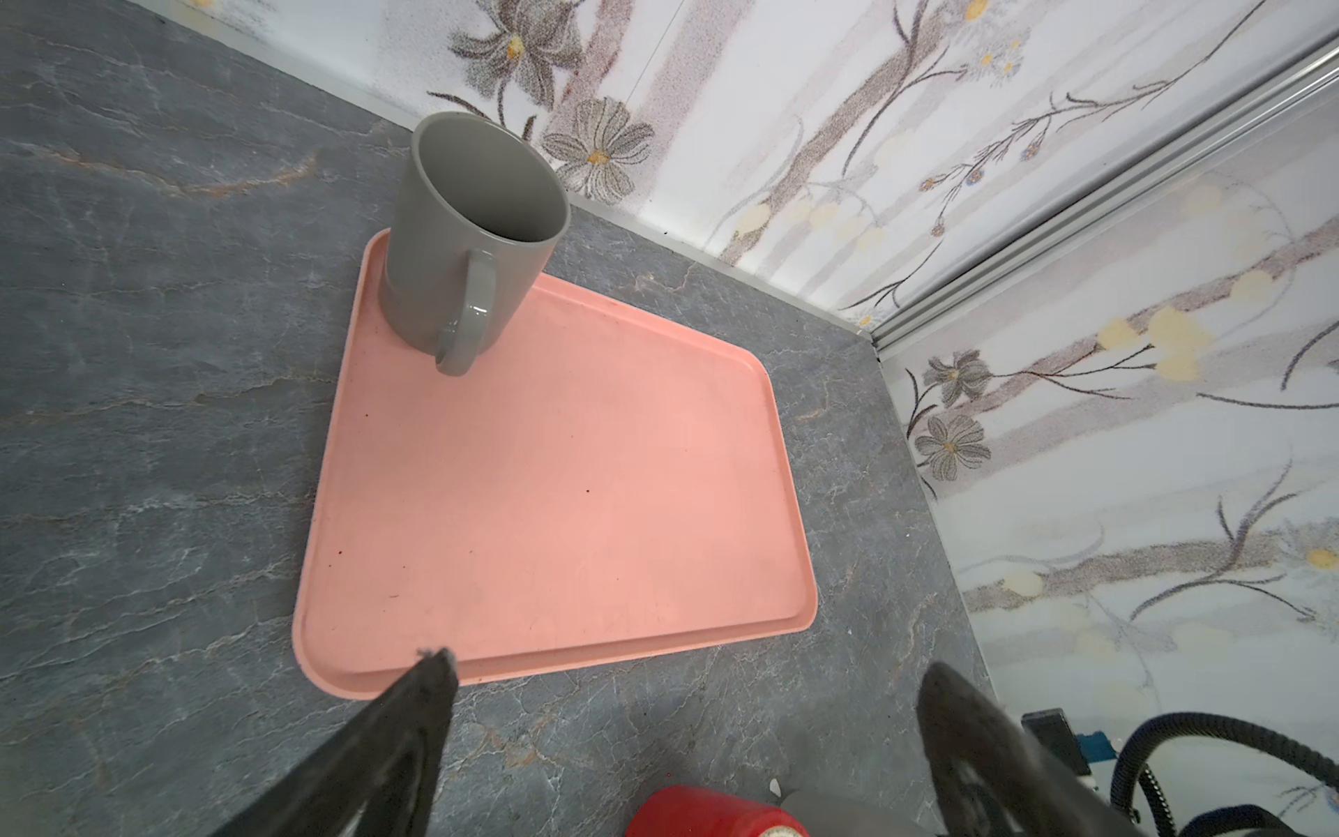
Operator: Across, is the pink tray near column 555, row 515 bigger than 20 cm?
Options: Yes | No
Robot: Yes
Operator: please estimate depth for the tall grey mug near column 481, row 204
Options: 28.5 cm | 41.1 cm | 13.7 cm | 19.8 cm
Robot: 28.5 cm
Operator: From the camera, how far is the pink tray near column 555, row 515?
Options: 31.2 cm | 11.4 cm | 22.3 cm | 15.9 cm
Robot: 31.2 cm
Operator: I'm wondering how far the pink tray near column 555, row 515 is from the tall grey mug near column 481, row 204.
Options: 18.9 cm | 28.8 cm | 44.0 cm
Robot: 18.9 cm
